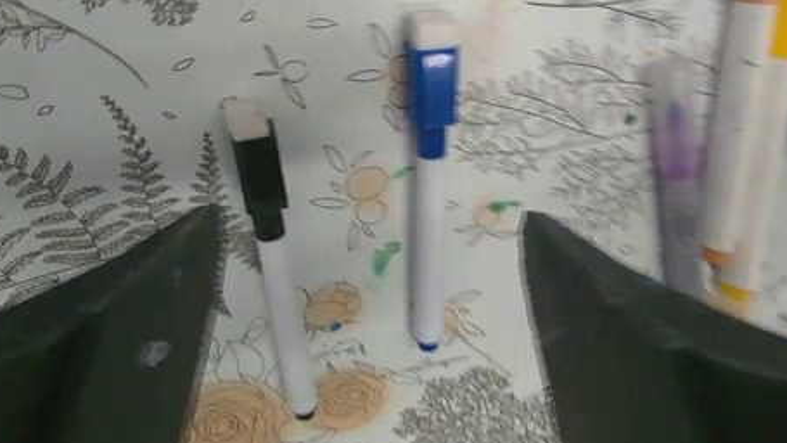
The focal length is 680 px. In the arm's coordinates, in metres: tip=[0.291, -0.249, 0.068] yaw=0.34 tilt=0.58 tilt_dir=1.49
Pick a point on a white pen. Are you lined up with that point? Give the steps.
White pen: at (248, 127)
Spot straight below the gripper: (325, 144)
Error right in the picture ≈ -0.022 m
Error up in the picture ≈ 0.009 m
Picture right, in the arm's axes = (cos(yaw), sin(yaw)) = (cos(0.34), sin(0.34)) = (0.943, 0.333)
Picture up, in the arm's axes = (-sin(yaw), cos(yaw)) = (-0.333, 0.943)
Move = error right × picture right + error up × picture up = -0.022 × (0.943, 0.333) + 0.009 × (-0.333, 0.943) = (-0.024, 0.001) m
New position = tip + move = (0.291, -0.249) + (-0.024, 0.001) = (0.267, -0.248) m
Distance to move = √((-0.024)² + 0.001²) = 0.024 m
Lined up (within 0.02 m)? 0.024 ≥ 0.02, so no
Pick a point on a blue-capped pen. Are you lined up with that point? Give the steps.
Blue-capped pen: at (433, 37)
Spot straight below the gripper: (325, 144)
Error right in the picture ≈ 0.027 m
Error up in the picture ≈ 0.032 m
Picture right, in the arm's axes = (cos(yaw), sin(yaw)) = (cos(0.34), sin(0.34)) = (0.943, 0.333)
Picture up, in the arm's axes = (-sin(yaw), cos(yaw)) = (-0.333, 0.943)
Move = error right × picture right + error up × picture up = 0.027 × (0.943, 0.333) + 0.032 × (-0.333, 0.943) = (0.015, 0.039) m
New position = tip + move = (0.291, -0.249) + (0.015, 0.039) = (0.306, -0.210) m
Distance to move = √(0.015² + 0.039²) = 0.042 m
Lined up (within 0.02 m)? 0.042 ≥ 0.02, so no
